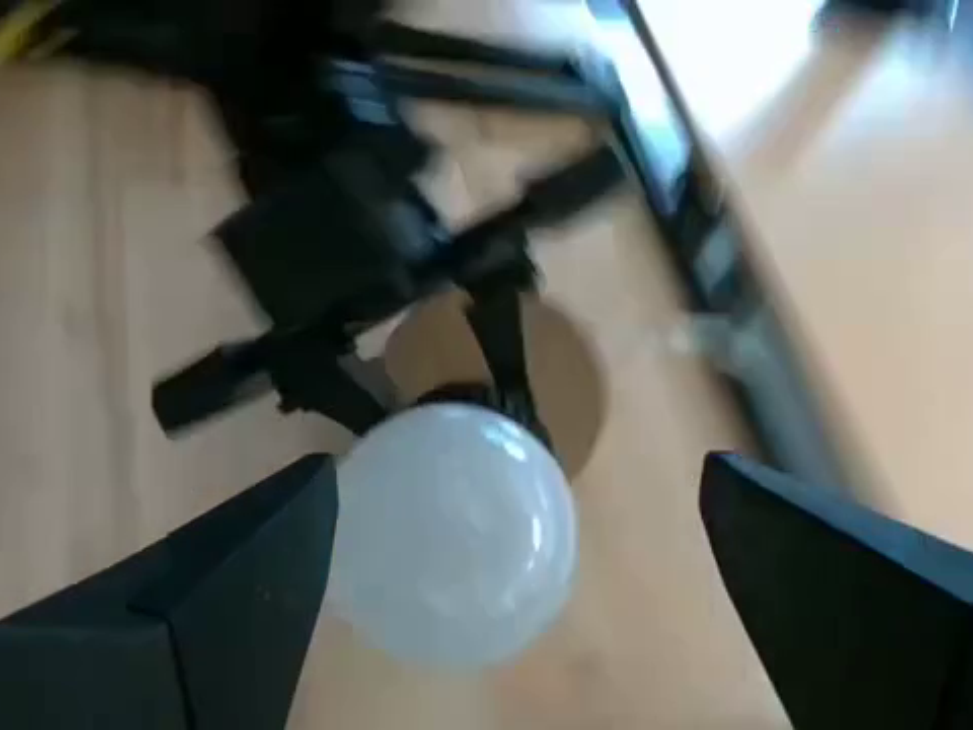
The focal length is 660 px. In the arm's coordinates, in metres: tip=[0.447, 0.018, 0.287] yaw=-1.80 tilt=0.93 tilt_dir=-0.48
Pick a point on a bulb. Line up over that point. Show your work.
Bulb: at (451, 532)
Spot straight below the gripper: (437, 552)
Gap right in the image ≈ 0.004 m
Gap up in the image ≈ 0.005 m
Image right, in the arm's axes = (cos(yaw), sin(yaw)) = (cos(-1.80), sin(-1.80)) = (-0.227, -0.974)
Image up, in the arm's axes = (-sin(yaw), cos(yaw)) = (0.974, -0.227)
Move = gap right × image right + gap up × image up = 0.004 × (-0.227, -0.974) + 0.005 × (0.974, -0.227) = (0.004, -0.005) m
Goal = tip + move = (0.447, 0.018) + (0.004, -0.005) = (0.451, 0.013) m
Distance to move = √(0.004² + (-0.005)²) = 0.006 m
Lined up before the move (within 0.02 m)? 0.006 < 0.02, so yes
